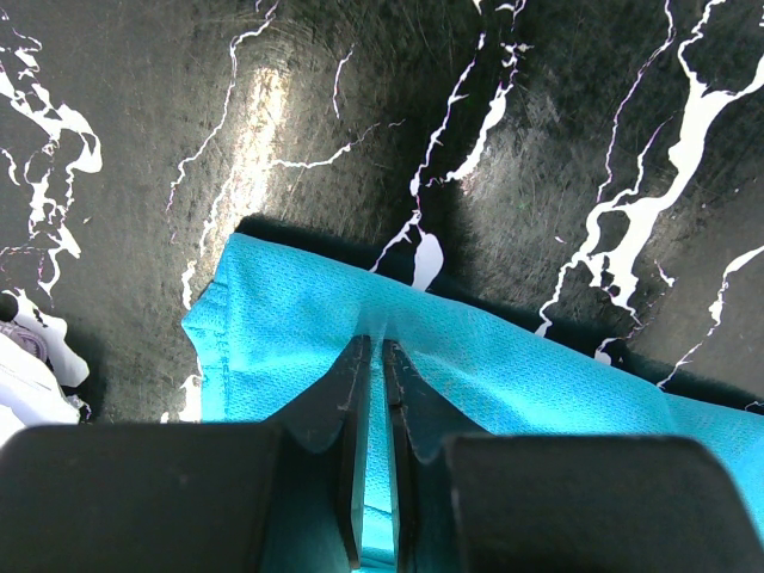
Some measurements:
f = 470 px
the teal cloth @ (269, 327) distance to camera: 0.138 m.
the teal cloth horizontal side vs hand: Left.
